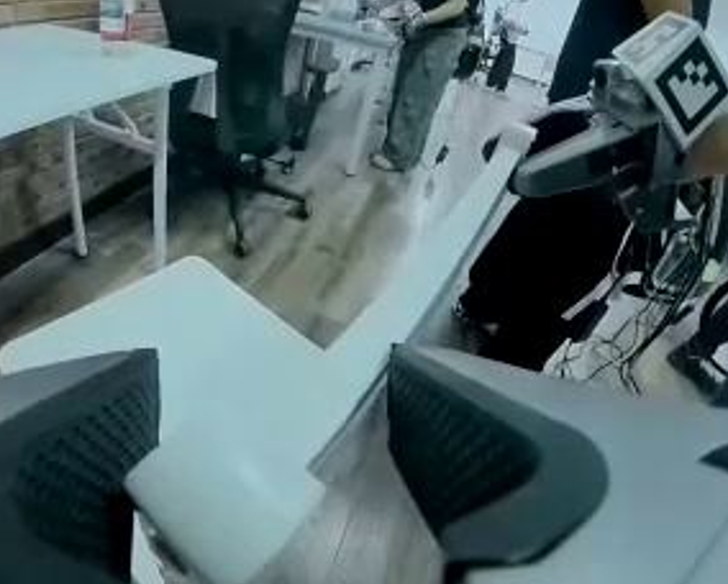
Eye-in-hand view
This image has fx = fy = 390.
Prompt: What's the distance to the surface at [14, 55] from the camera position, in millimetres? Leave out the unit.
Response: 433

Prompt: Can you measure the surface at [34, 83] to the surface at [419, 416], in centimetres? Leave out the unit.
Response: 63.7

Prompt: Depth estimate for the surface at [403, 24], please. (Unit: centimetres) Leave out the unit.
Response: 170.6

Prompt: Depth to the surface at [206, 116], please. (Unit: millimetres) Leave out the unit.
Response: 1041

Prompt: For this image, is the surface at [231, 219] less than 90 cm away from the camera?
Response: Nope

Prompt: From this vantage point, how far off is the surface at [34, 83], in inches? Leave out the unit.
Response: 14.7

